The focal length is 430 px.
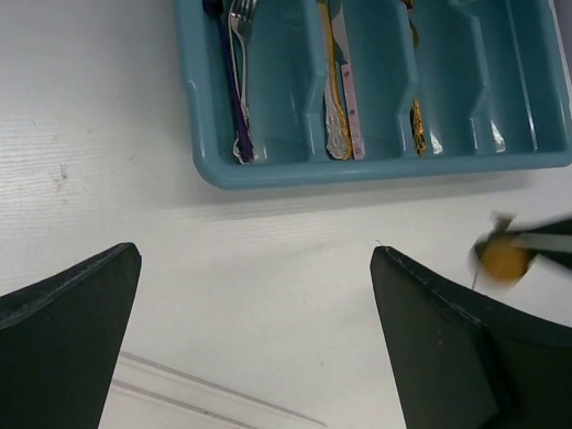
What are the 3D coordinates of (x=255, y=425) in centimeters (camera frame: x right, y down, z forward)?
(-2.9, 20.4, 41.7)

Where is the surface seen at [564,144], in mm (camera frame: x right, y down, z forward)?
(362, -91, 563)

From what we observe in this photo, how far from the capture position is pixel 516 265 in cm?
28.7

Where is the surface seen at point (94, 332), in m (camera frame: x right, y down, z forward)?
(-0.051, 0.032, 0.113)

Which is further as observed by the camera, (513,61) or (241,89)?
(513,61)

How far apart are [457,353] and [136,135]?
36.9 cm

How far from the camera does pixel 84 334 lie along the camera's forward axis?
107mm

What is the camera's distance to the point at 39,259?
34.8 cm

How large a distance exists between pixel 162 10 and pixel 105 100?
114 millimetres

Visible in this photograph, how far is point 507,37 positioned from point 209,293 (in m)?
0.542

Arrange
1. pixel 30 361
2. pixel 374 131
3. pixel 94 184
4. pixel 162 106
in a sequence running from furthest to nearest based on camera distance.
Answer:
pixel 374 131
pixel 162 106
pixel 94 184
pixel 30 361

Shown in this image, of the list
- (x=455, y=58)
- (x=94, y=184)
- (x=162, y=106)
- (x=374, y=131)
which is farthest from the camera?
(x=455, y=58)

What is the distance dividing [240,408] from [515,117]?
1.727ft

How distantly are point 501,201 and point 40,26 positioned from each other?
0.605 meters

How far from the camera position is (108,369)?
0.124 meters

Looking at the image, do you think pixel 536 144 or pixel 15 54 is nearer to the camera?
pixel 15 54

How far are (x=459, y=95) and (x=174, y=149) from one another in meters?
0.366

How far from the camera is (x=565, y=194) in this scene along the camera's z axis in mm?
701

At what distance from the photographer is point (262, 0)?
447 mm

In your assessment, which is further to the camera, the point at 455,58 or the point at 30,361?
the point at 455,58

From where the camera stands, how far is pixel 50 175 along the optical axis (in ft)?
1.177

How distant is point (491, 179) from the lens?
62.0 centimetres

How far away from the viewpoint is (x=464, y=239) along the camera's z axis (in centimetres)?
58.0
